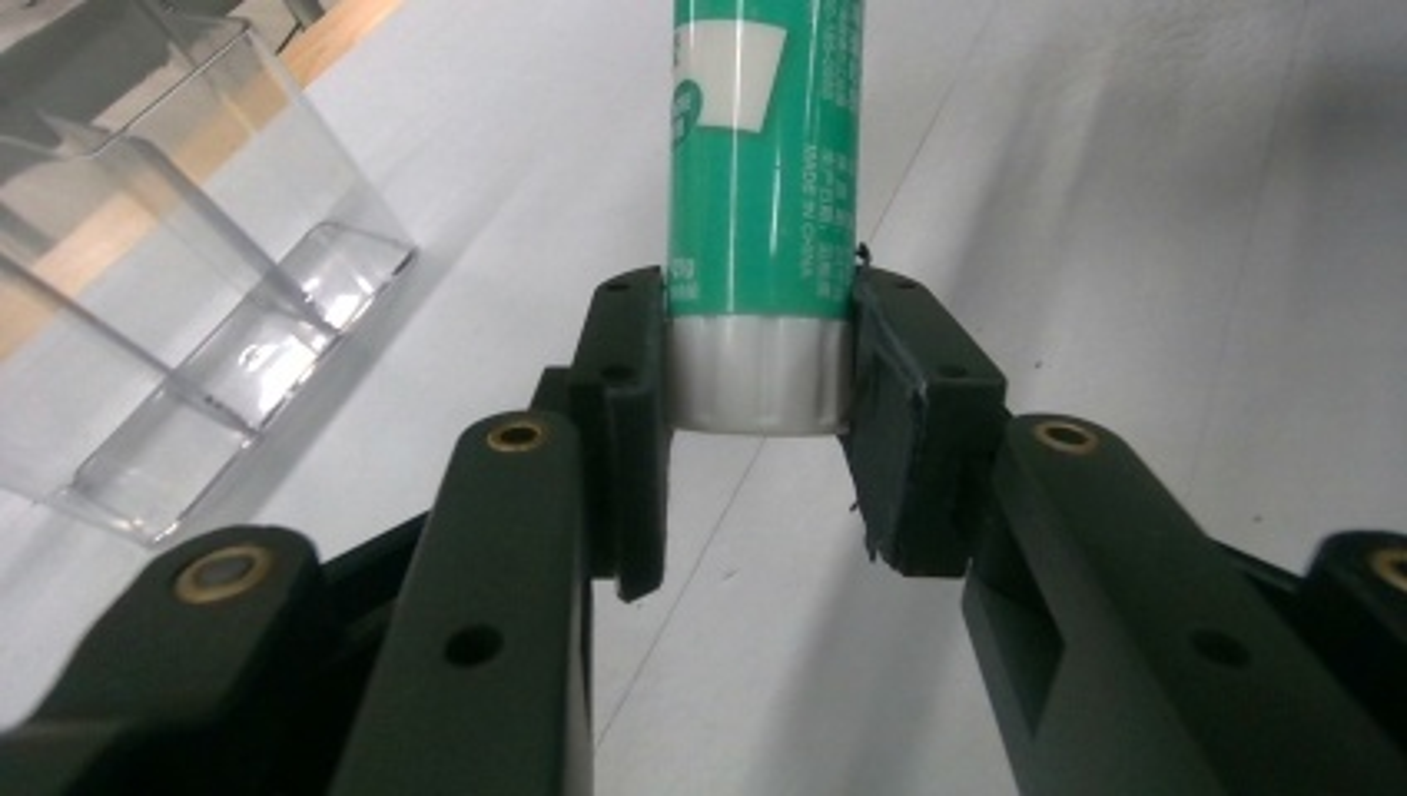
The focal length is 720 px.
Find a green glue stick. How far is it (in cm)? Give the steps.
Location: (758, 273)
Edges: (672, 213), (854, 219)
Size in pixels = √((854 − 672)² + (219 − 213)²) = 182 px
Actual size ≈ 2.1 cm
Depth = focal length × actual size / size in pixels = 720 × 2.1 / 182 = 8.3 cm
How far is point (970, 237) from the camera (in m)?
0.21
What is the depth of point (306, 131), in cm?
21.1
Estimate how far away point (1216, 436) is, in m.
0.16
